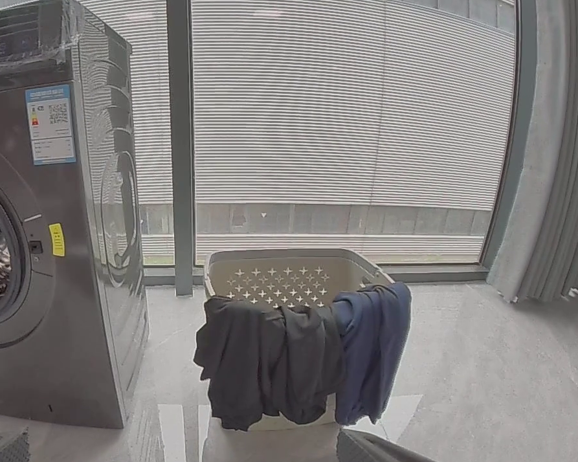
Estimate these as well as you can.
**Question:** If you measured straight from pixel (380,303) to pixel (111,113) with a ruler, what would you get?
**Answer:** About 0.596 m.

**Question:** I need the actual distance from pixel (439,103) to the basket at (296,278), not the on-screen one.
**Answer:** Straight line: 1.039 m.

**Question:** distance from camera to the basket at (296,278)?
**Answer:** About 0.845 m.

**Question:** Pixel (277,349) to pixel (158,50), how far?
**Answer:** Just about 1.012 m.

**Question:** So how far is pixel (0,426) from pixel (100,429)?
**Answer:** Estimated: 0.256 m.

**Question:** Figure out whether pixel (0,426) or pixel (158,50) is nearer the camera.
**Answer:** The nearer one is pixel (0,426).

